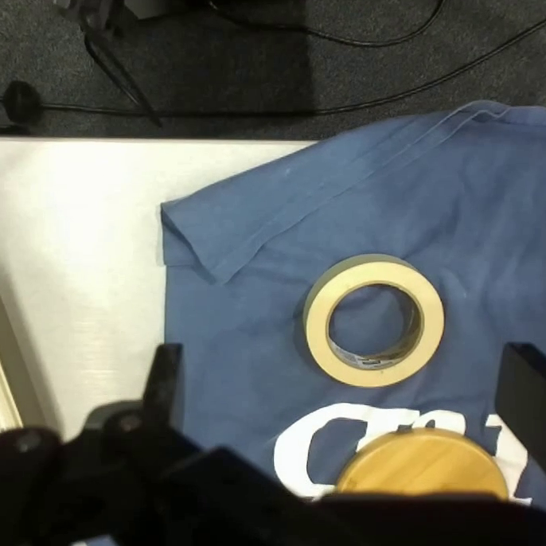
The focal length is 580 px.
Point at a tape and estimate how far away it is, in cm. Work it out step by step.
Position in the image: (372, 371)
Edge pixels: (306, 334), (441, 305)
Apparent span = sqrt((441 - 306)^2 + (334 - 305)^2) = 138 px
Actual span ≈ 11.2 cm
Distance from the camera = focal length * actual span / apparent span = 580 * 11.2 / 138 = 47.1 cm
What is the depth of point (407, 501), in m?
0.096
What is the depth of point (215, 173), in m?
0.480
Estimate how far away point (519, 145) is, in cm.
45.5
